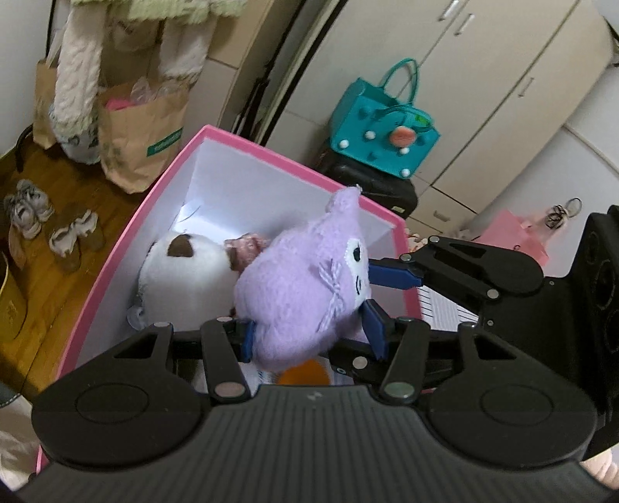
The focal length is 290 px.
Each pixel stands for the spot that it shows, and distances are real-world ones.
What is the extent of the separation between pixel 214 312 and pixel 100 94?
3.045 ft

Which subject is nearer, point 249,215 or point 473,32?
point 249,215

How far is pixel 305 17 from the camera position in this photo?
0.840m

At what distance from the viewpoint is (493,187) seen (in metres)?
1.115

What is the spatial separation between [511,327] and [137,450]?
164 mm

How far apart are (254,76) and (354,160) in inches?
22.87

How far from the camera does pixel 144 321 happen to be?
0.171 metres

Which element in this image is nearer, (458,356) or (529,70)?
(458,356)

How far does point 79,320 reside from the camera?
0.298 feet

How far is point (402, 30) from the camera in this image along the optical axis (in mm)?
683

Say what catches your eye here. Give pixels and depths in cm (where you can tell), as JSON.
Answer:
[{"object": "purple plush", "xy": [306, 294], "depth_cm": 13.1}, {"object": "teal bag", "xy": [383, 128], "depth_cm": 76.6}, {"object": "pink knitted toy", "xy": [248, 248], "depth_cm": 22.6}, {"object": "white plush", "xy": [182, 271], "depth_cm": 17.4}, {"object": "open pink box", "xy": [271, 149]}, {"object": "black case", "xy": [371, 186], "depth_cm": 86.3}]

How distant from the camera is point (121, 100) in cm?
67.3

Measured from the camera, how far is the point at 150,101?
26.64 inches

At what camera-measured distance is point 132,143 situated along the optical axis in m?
0.712

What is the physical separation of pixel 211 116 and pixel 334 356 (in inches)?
44.37

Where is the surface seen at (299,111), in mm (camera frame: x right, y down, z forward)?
(-43, -429, 904)

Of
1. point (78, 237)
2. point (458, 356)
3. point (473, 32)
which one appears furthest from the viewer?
point (78, 237)

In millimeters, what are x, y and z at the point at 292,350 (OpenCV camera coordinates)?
(-9, 49, 121)
